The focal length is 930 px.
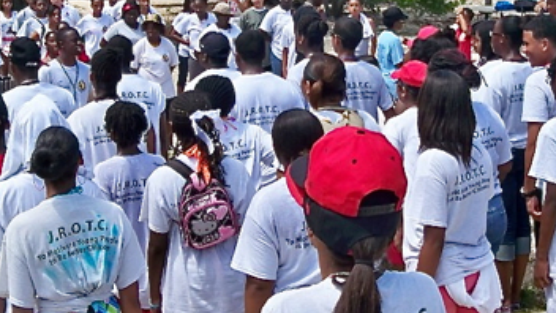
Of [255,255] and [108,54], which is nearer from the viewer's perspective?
[255,255]

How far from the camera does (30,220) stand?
361 centimetres

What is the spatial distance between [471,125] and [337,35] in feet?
9.23

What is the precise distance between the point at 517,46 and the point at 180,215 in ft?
10.2

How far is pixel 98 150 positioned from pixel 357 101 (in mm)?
1935

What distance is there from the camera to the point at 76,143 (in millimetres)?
3785

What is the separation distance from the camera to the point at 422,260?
13.0ft

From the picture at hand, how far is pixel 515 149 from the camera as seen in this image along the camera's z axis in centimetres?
633

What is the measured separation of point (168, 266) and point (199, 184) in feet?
1.53

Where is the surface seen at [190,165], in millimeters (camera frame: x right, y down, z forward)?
(-397, 39, 4276)

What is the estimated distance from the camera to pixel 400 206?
240cm

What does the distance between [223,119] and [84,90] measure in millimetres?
3049

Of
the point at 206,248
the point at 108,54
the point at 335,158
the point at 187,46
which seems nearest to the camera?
the point at 335,158

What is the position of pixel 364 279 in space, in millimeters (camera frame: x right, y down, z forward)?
(207, 293, 2245)

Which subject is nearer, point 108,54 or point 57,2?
point 108,54

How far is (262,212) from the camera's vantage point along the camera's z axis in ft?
12.0

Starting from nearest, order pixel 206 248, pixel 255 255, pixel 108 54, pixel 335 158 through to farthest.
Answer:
pixel 335 158
pixel 255 255
pixel 206 248
pixel 108 54

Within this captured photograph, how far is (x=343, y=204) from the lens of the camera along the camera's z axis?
231 cm

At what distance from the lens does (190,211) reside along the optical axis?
4194mm

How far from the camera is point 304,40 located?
705cm

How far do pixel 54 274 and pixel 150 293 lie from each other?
39.5 inches

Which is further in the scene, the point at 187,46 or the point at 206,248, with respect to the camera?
the point at 187,46

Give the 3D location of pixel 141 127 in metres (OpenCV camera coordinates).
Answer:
(-0.68, -0.15, 4.69)
